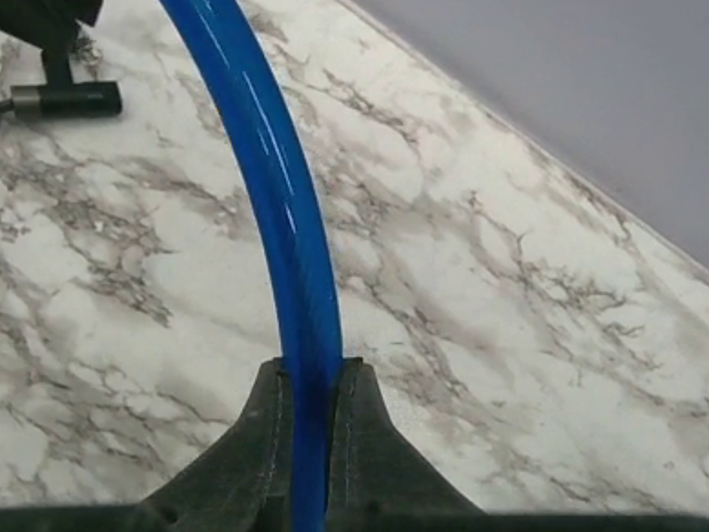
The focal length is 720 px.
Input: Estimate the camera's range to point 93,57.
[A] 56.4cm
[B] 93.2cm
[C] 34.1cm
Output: A
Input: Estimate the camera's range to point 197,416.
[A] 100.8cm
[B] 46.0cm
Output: B
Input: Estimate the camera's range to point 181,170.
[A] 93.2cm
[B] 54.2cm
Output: B
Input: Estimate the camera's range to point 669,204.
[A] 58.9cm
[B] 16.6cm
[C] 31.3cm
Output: A
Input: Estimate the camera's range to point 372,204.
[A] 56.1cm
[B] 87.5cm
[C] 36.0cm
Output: A
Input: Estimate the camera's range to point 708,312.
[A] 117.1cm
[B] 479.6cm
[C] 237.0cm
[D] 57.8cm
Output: D
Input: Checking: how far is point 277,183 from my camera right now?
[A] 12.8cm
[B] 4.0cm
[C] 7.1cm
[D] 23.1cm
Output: A
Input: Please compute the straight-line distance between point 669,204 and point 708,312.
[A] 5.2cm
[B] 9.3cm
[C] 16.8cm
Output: B
